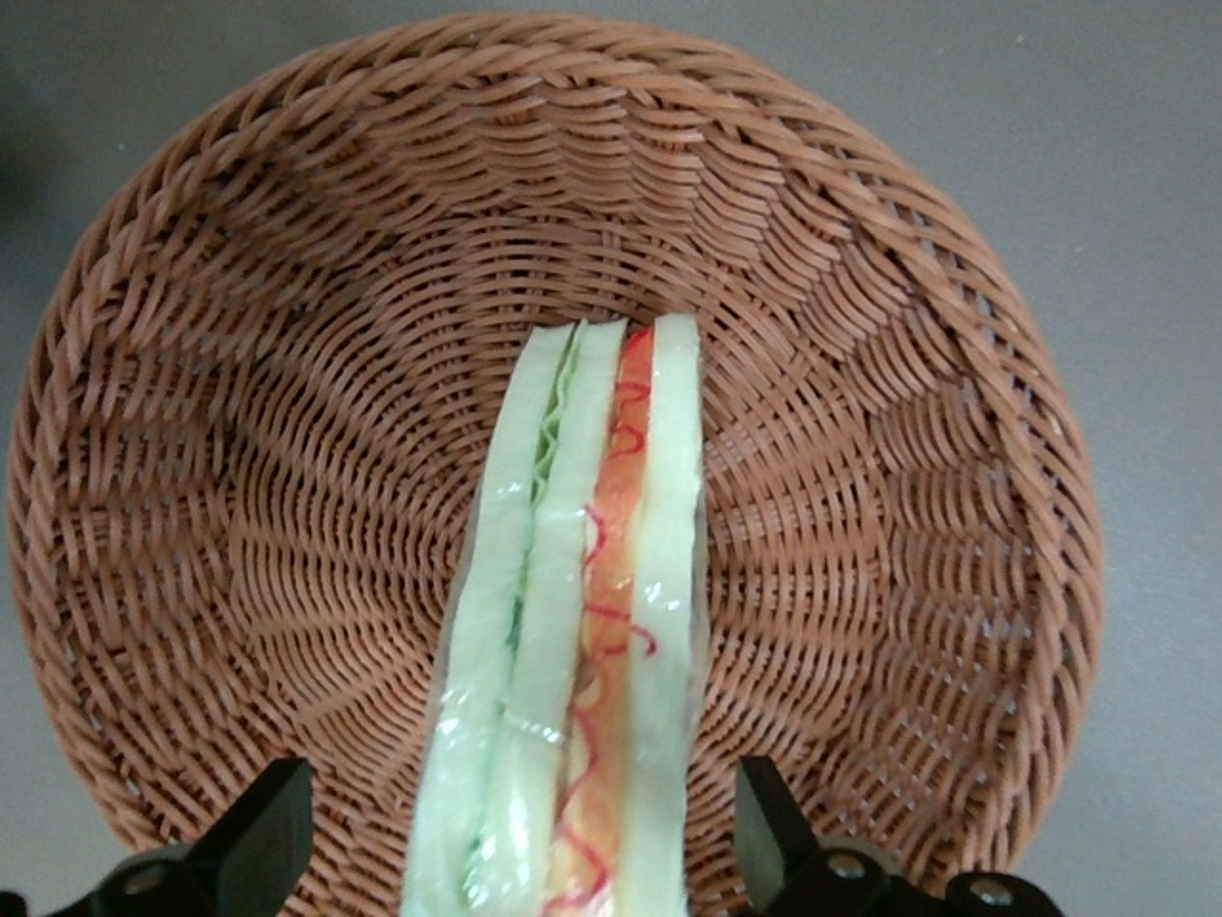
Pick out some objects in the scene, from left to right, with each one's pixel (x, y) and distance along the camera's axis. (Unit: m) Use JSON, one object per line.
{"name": "brown wicker basket", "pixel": [262, 392], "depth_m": 0.236}
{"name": "wrapped sandwich", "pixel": [569, 675], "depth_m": 0.146}

